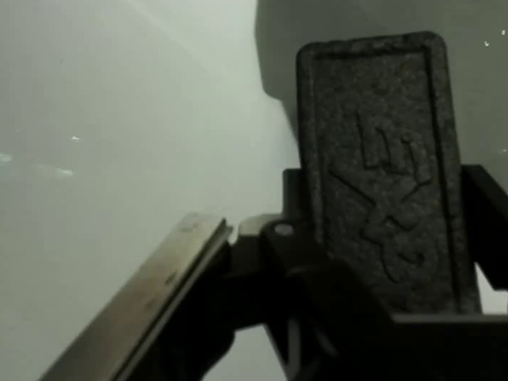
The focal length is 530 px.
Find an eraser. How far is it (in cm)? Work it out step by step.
Pixel: (375, 97)
Opposite edges: (307, 190), (460, 169)
Apparent size = √((460 - 307)² + (190 - 169)²) = 154 px
True size ≈ 4.8 cm
Depth = focal length × true size / apparent size = 530 × 4.8 / 154 = 16.5 cm
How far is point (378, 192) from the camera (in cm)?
15.8
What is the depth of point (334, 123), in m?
0.165
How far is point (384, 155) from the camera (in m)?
0.162
